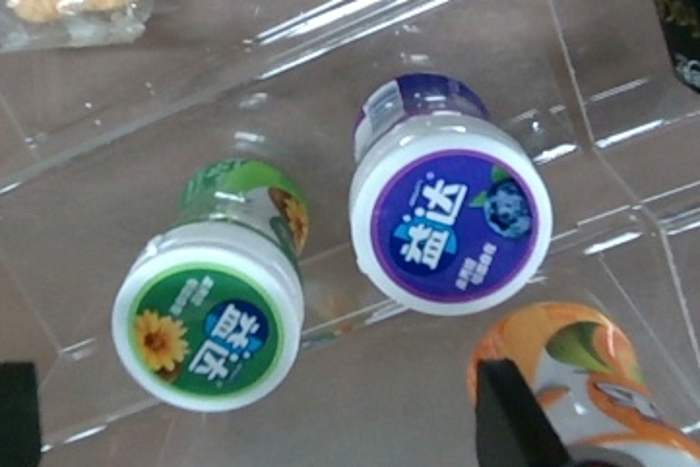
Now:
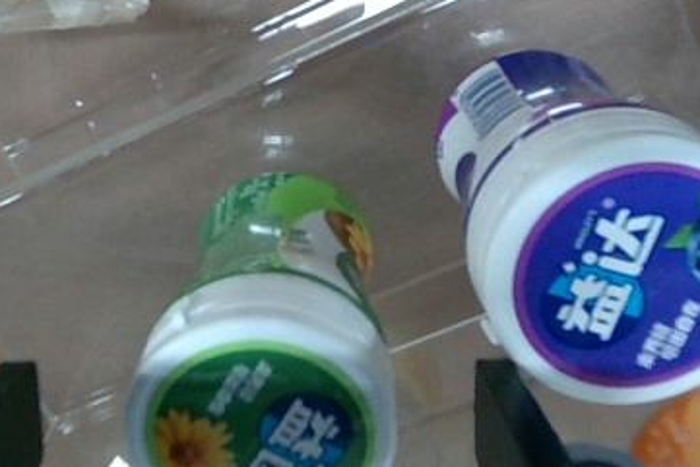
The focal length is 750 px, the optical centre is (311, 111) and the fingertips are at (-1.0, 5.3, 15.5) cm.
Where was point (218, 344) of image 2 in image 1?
[177, 264]
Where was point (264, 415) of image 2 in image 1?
[208, 315]
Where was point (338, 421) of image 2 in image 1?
[258, 320]
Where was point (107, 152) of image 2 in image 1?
[109, 141]
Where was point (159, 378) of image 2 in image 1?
[137, 288]
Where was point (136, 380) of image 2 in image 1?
[122, 291]
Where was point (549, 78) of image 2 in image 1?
[424, 92]
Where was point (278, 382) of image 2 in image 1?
[217, 292]
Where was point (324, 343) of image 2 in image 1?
[249, 266]
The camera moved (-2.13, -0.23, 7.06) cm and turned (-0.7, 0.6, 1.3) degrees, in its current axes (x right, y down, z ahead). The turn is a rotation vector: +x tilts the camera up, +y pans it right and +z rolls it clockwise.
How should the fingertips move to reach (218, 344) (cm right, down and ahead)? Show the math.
Match in image 1: (177, 264)
Lens distortion: small
Without the rotation = (177, 264) rotated by (0.7, -0.6, -1.3) degrees = (173, 258)
Parallax in y = 258 - 344 = -86 px
Pixels from centre = 258 - 111 = 147 px
Depth = (focal length * move down - pixels from centre * move ahead) / parallax = (750 * (-0.23) - 147 * 7.06) / (-86) = (-172.5 - 1037.82) / (-86) = -1210.32 / (-86) = 14.1 cm
Right of the camera = (x - centre x) * depth / focal length = (218 - 311) * 14.1 / 750 = -1.7 cm
Down from the camera = (y - centre y) * depth / focal length = (344 - 111) * 14.1 / 750 = 4.4 cm
Offset = (right, down, depth) - fingertips = (-1.7, 4.4, 14.1) - (-1.0, 5.3, 15.5) = (-0.7, -0.9, -1.4) cm
Would the fingertips close on that exact spot? maybe
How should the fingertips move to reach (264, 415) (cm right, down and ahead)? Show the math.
Match in image 1: (208, 315)
Lens distortion: small
Without the rotation = (208, 315) rotated by (0.7, -0.6, -1.3) degrees = (205, 308)
Parallax in y = 308 - 415 = -107 px
Pixels from centre = 308 - 111 = 197 px
Depth = (focal length * move down - pixels from centre * move ahead) / parallax = (750 * (-0.23) - 197 * 7.06) / (-107) = (-172.5 - 1390.82) / (-107) = -1563.32 / (-107) = 14.6 cm
Right of the camera = (x - centre x) * depth / focal length = (264 - 311) * 14.6 / 750 = -0.9 cm
Down from the camera = (y - centre y) * depth / focal length = (415 - 111) * 14.6 / 750 = 5.9 cm
Offset = (right, down, depth) - fingertips = (-0.9, 5.9, 14.6) - (-1.0, 5.3, 15.5) = (0.1, 0.6, -0.9) cm
Would the fingertips close on that exact spot? yes
